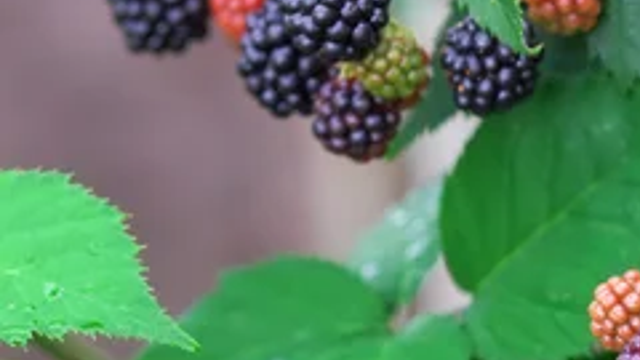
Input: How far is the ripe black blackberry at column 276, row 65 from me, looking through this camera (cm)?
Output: Measured from the camera, the ripe black blackberry at column 276, row 65 is 52.9 cm away.
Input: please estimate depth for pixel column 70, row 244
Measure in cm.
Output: Pixel column 70, row 244 sits 51.3 cm from the camera.
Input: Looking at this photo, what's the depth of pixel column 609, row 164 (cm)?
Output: Along the camera's viewing axis, pixel column 609, row 164 is 54.9 cm out.
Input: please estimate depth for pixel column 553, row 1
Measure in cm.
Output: The z-distance from the camera to pixel column 553, row 1 is 52.5 cm.
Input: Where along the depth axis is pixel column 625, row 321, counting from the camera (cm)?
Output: The photo places pixel column 625, row 321 at a depth of 50.2 cm.
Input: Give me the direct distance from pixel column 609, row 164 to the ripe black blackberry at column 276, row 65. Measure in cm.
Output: The estimated distance from the ripe black blackberry at column 276, row 65 to pixel column 609, row 164 is 7.0 cm.
